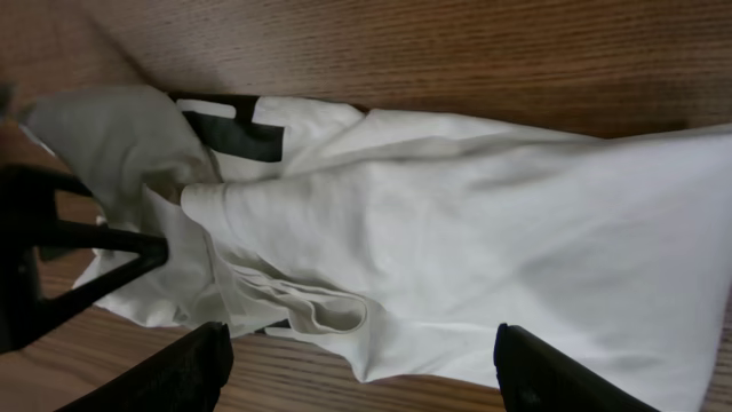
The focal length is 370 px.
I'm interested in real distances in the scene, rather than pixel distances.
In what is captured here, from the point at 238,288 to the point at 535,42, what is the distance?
0.21 metres

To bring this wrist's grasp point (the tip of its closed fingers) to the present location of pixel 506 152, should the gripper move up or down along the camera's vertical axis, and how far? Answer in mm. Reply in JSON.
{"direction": "up", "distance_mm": 59}

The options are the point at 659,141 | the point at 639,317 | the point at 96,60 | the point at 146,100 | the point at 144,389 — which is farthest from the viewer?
the point at 96,60

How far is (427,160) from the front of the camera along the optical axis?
0.622ft

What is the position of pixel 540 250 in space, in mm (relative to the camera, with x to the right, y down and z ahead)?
(86, 22, 178)

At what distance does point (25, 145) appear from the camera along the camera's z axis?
0.31 metres

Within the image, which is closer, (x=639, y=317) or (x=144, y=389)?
(x=144, y=389)

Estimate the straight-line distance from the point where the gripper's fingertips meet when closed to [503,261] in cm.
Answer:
11.4

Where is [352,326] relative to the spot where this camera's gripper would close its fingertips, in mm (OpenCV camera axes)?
(-5, 35, 118)

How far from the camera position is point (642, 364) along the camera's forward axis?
0.17 m

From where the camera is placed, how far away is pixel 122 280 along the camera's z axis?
0.655ft

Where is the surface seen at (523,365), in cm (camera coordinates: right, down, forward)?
(3.5, 3.5, 8.0)

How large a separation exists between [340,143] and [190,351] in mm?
145

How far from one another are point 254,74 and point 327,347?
6.70 inches

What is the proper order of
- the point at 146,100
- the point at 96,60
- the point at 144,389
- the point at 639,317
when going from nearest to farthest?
the point at 144,389, the point at 639,317, the point at 146,100, the point at 96,60

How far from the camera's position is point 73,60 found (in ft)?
0.89

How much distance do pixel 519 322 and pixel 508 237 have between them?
47 mm

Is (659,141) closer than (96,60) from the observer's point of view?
Yes

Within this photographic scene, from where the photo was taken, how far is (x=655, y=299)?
0.551 ft

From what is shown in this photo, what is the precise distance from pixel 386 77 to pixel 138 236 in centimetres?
16.2

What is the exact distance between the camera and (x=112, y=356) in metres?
0.35

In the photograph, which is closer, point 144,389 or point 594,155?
point 144,389

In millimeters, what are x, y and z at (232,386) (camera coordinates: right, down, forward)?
(-108, 151, 306)

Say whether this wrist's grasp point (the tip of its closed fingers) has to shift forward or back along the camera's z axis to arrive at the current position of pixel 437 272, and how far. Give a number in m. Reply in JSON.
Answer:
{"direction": "forward", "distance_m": 0.100}

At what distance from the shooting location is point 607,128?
0.584 feet

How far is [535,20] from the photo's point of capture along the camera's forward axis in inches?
6.92

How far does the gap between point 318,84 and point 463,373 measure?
0.628 ft
